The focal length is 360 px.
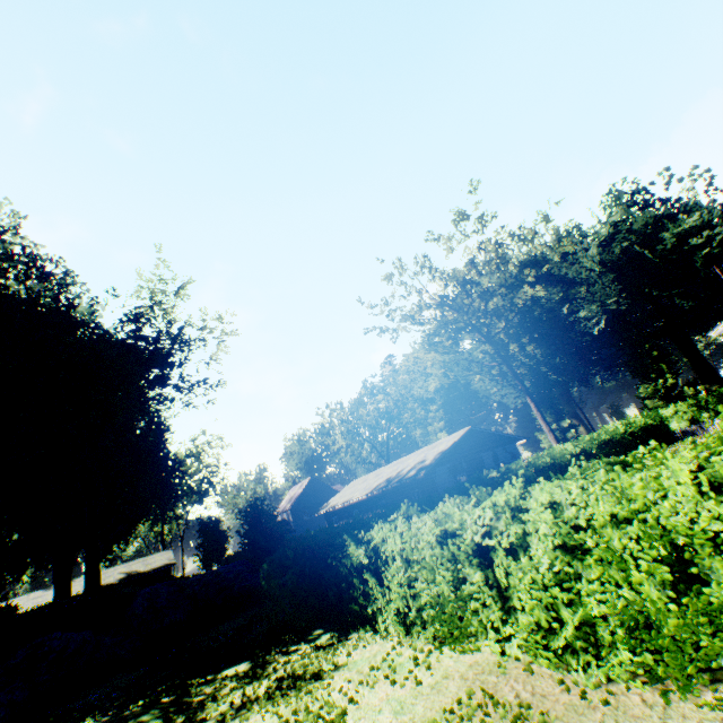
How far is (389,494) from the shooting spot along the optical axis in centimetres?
3042

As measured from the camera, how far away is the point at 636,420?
29.0 m

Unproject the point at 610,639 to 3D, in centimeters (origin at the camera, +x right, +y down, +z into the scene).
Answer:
(305, 341, 443)

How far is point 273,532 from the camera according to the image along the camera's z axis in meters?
20.2

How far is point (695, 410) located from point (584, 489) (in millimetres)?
48971

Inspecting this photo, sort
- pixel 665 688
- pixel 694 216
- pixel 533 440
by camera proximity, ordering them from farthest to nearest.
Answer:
pixel 533 440 → pixel 694 216 → pixel 665 688

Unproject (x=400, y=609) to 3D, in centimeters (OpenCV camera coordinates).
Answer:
(86, 548, 800)

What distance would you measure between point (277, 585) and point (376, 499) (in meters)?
21.8

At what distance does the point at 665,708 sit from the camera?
3826 mm

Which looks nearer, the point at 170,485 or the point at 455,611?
the point at 455,611

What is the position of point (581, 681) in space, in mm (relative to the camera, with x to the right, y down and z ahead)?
(2844, 4146, 4680)

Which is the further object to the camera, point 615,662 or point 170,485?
point 170,485

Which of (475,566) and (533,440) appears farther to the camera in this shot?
(533,440)

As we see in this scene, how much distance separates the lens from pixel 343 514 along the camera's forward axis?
37.2 m

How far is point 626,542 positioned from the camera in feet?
14.3

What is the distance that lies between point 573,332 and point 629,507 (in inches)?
2590

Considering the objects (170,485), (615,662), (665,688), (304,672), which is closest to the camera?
(665,688)

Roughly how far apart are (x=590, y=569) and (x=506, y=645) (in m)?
2.00

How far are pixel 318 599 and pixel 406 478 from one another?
15922 millimetres

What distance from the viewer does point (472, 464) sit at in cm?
2812

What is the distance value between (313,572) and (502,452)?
2285cm

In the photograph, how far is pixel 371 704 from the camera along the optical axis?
19.2ft

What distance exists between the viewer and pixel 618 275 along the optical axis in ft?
185
